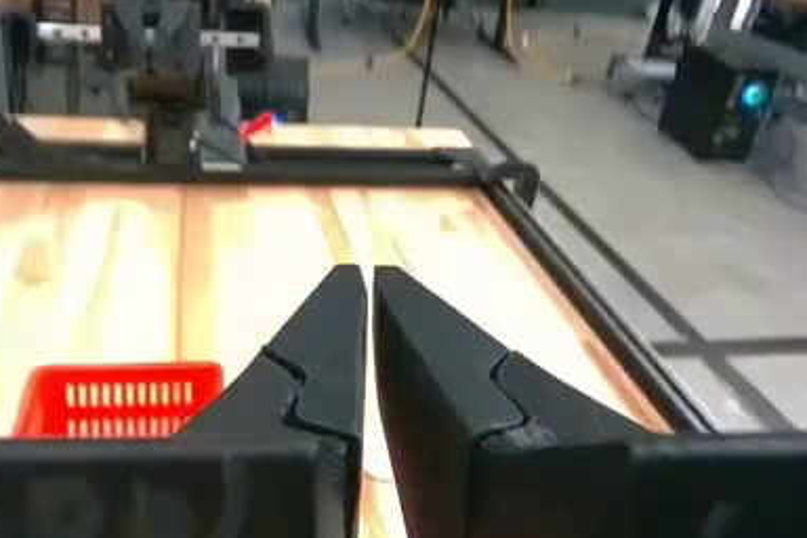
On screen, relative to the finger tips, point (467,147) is higher.
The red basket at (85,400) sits 36 centimetres from the gripper's fingertips.
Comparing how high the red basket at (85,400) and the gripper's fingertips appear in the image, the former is lower.
